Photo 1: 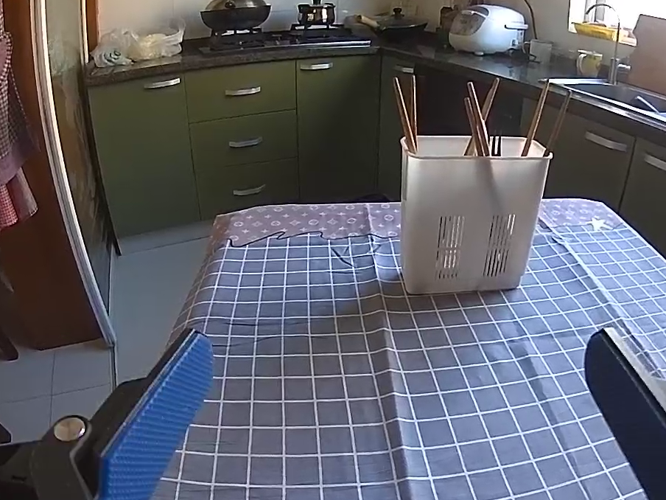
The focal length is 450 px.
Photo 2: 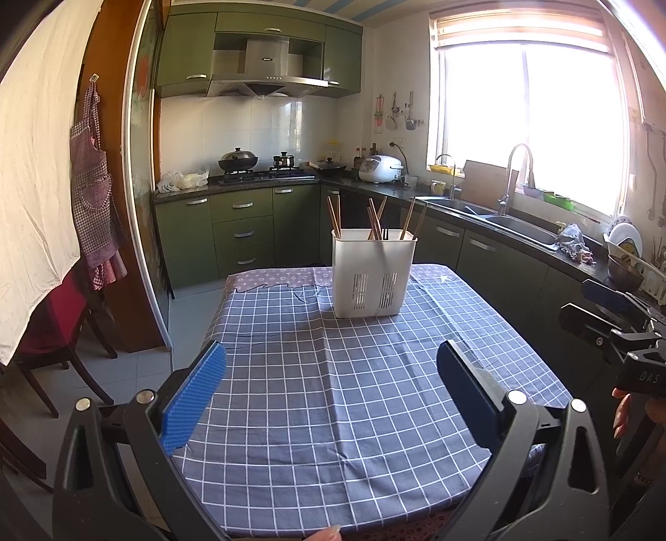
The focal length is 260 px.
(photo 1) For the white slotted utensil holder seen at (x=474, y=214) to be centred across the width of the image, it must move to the left.
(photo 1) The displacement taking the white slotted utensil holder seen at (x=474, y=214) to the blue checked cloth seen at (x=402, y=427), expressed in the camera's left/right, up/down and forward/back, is 7.0 cm to the left, 16.2 cm down and 11.7 cm back.
